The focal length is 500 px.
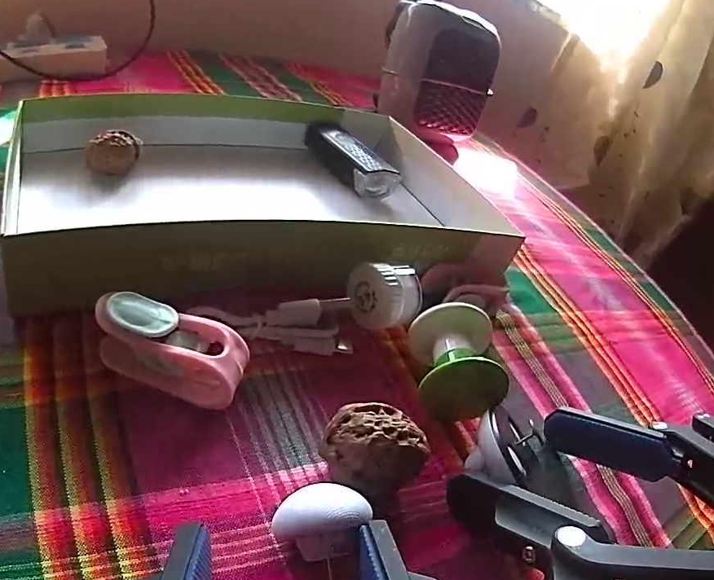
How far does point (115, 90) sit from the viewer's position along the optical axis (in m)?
0.354

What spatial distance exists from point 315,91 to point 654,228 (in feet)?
2.159

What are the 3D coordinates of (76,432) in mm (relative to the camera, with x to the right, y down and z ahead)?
(-81, 39, 124)

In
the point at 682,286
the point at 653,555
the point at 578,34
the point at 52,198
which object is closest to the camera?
the point at 653,555

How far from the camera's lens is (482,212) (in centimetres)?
28.3

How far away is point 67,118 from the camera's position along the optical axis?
235mm

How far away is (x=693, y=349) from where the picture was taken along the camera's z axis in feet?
1.152

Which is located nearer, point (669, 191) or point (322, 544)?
point (322, 544)

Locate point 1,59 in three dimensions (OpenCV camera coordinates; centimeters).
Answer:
(-28.4, -22.2, 32.2)

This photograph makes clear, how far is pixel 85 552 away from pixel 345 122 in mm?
300

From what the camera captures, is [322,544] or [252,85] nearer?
[322,544]

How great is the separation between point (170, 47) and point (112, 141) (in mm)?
369

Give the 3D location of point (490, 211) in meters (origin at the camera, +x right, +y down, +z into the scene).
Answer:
(0.075, -0.047, 0.277)

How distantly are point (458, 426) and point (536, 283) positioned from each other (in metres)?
0.154

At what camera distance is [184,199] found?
0.237m

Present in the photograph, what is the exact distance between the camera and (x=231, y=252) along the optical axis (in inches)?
6.87

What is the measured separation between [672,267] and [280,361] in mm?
883

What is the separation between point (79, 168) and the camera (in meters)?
0.234

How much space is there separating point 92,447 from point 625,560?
5.74 inches

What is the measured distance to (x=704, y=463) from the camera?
140 millimetres

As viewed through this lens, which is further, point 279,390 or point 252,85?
point 252,85

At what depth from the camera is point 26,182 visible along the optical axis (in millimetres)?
210

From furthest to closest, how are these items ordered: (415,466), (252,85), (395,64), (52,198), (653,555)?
(252,85)
(395,64)
(52,198)
(415,466)
(653,555)
